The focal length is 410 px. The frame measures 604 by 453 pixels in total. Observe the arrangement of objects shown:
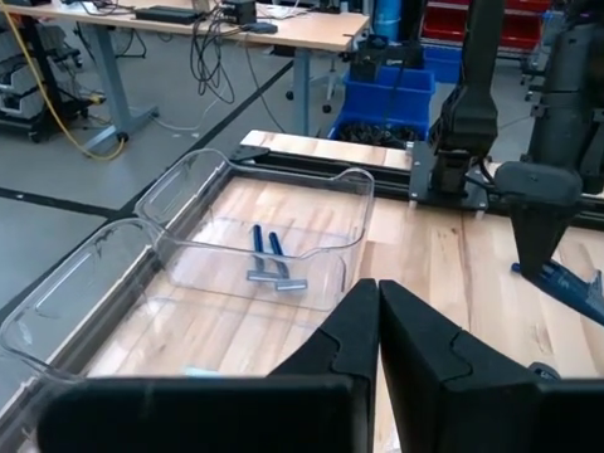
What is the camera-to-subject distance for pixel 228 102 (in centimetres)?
316.2

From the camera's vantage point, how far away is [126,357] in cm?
43.0

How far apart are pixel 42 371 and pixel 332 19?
84.87 inches

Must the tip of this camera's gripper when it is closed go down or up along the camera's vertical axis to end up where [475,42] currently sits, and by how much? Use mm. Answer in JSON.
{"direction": "up", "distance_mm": 262}

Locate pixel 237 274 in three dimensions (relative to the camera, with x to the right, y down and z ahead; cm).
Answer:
(-7.5, 5.7, 48.6)

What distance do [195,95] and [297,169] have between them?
9.276ft

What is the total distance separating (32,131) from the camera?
2533mm

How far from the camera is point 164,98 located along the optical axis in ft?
10.499

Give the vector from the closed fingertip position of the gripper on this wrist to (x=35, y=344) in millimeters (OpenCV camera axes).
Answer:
(-247, 81, 260)

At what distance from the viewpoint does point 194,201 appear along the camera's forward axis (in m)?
0.601

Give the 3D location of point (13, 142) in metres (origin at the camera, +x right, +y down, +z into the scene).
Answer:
(-1.723, -0.502, 2.604)

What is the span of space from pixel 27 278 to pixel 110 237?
1.572 m

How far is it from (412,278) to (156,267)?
0.324 metres

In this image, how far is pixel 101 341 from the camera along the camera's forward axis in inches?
17.44

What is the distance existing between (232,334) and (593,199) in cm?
61.1

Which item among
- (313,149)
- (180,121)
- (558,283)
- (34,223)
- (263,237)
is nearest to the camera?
(558,283)

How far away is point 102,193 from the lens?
7.208ft

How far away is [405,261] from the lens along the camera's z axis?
1.790 ft

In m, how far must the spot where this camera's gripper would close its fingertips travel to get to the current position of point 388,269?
0.436

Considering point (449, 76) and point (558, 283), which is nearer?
point (558, 283)

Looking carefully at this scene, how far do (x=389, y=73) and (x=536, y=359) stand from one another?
2358mm

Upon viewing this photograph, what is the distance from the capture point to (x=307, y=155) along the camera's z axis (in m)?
0.754

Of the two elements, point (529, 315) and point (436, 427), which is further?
point (529, 315)

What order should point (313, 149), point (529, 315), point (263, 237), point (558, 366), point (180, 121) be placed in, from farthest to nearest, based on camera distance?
point (180, 121) → point (313, 149) → point (263, 237) → point (529, 315) → point (558, 366)

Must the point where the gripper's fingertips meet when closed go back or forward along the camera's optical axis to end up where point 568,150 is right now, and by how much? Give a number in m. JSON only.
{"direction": "forward", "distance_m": 0.194}

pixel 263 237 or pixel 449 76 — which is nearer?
pixel 263 237

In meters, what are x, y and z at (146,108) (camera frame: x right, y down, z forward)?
(-1.084, -0.827, 2.975)
